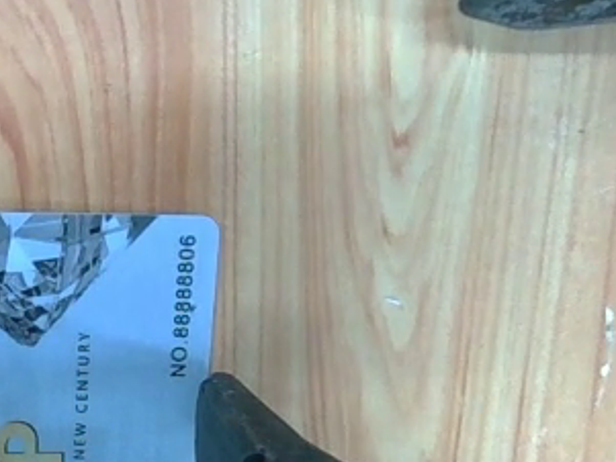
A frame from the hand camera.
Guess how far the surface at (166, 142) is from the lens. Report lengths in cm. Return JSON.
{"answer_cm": 14.0}
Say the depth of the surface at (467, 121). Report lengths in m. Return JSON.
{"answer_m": 0.153}
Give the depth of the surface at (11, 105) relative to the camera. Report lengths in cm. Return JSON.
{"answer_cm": 13.3}
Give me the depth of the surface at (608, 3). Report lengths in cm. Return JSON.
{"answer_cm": 12.6}
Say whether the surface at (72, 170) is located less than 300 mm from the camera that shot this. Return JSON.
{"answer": true}
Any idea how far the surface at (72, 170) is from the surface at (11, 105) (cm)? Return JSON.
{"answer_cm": 1.4}
